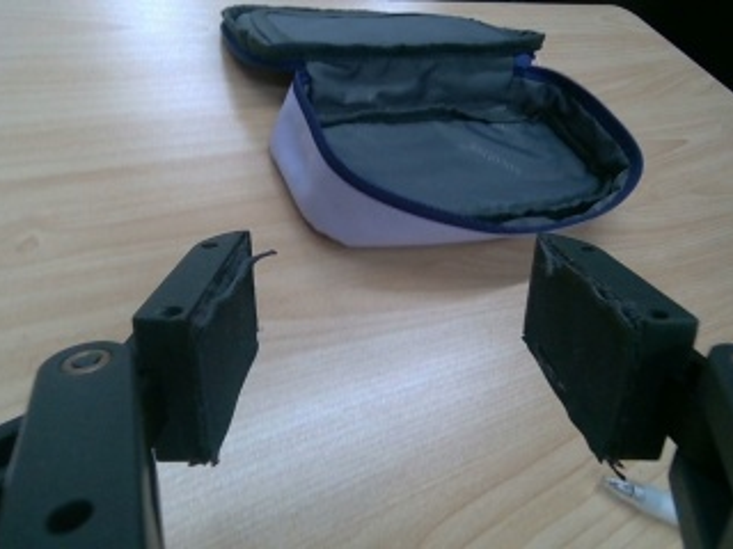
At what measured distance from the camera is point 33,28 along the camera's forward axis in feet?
0.949

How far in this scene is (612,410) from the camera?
80 millimetres

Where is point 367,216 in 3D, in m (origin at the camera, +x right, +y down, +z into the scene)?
(0.001, -0.027, 0.228)

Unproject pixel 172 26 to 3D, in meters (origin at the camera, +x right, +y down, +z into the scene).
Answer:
(-0.128, -0.165, 0.327)

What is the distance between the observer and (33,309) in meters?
0.192

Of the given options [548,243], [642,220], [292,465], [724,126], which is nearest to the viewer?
[548,243]

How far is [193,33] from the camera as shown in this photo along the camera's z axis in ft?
1.078

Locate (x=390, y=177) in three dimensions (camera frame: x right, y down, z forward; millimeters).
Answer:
(13, -55, 279)

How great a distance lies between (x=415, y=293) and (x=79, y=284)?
150mm

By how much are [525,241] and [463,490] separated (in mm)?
154

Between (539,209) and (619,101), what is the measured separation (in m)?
0.223

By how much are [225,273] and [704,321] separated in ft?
0.998

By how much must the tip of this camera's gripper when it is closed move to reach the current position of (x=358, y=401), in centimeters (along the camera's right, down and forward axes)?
(-0.7, 5.7, 9.8)

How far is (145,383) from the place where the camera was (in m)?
0.075

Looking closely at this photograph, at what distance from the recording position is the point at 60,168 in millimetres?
235

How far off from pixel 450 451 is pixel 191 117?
223mm

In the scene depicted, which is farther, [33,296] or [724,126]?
[724,126]

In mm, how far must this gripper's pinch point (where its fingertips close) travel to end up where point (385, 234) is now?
129

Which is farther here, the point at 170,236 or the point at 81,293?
the point at 170,236

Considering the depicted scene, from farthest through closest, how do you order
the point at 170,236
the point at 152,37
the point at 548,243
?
the point at 152,37
the point at 170,236
the point at 548,243

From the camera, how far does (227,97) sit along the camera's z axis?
0.299 m

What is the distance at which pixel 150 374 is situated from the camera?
7.6 cm

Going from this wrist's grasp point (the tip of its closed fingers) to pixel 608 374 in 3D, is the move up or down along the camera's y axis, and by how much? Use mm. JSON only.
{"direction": "down", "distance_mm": 21}

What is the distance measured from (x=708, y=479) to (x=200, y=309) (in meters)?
0.078

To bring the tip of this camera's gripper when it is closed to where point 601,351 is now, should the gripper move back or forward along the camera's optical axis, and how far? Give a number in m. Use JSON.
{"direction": "back", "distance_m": 0.025}

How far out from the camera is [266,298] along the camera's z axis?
223mm
